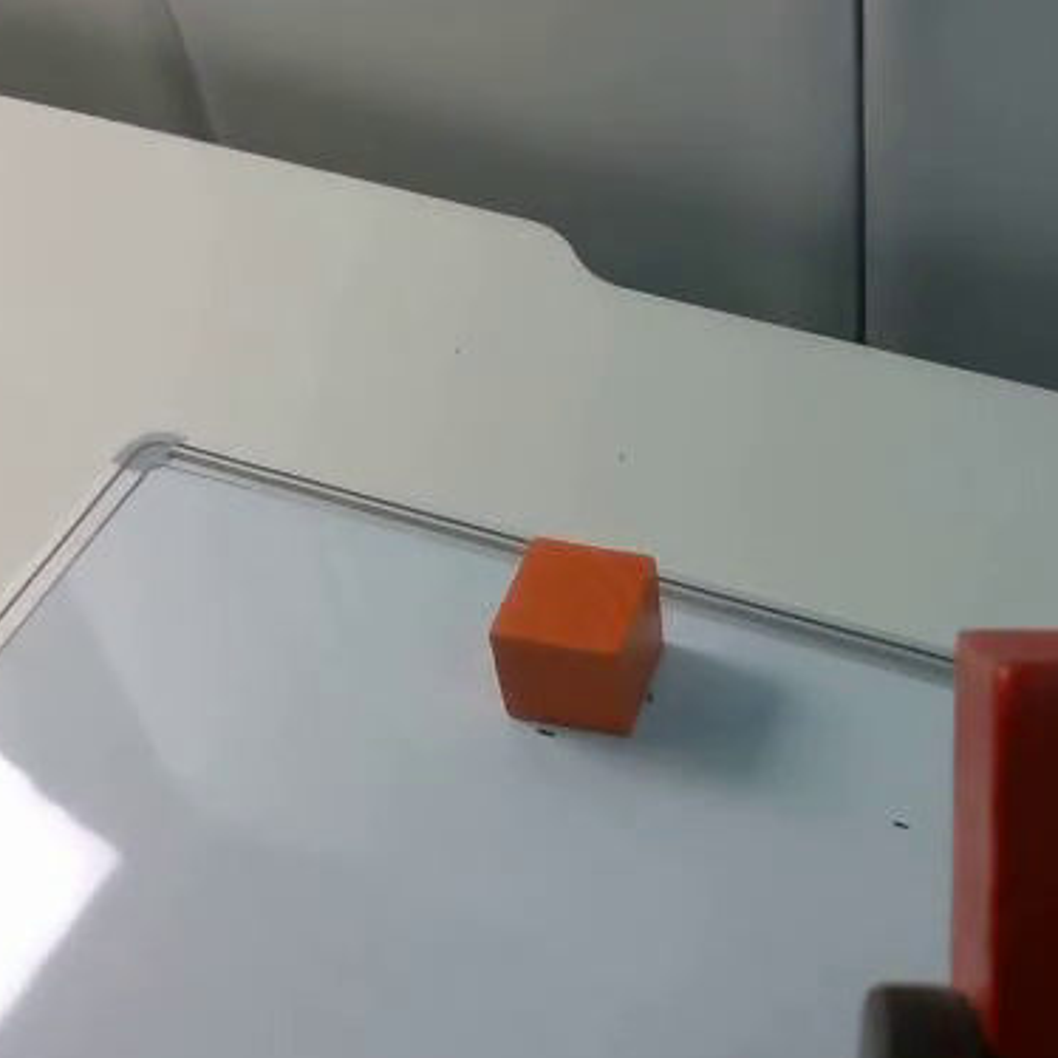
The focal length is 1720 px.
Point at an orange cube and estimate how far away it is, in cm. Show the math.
Pixel: (578, 629)
Edge pixels: (561, 724), (592, 548)
Apparent size = sqrt((592 - 561)**2 + (724 - 548)**2) = 179 px
Real size ~ 6.7 cm
Depth = focal length * real size / apparent size = 1720 * 6.7 / 179 = 64.4 cm
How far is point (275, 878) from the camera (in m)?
0.620
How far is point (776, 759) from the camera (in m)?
0.633
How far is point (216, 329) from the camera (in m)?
0.822
